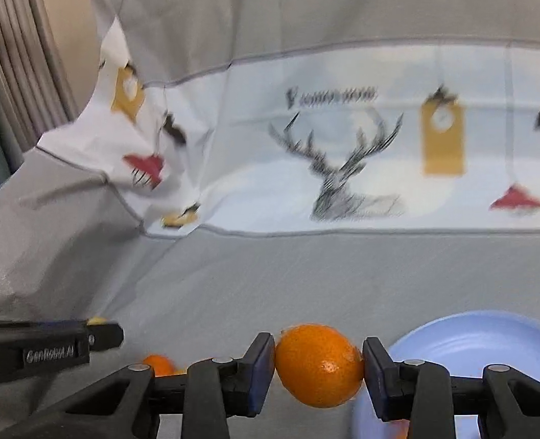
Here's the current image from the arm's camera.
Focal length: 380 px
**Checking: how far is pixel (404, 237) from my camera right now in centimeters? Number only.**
42.4

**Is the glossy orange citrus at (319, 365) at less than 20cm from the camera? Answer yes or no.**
Yes

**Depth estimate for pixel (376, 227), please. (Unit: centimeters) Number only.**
45.3

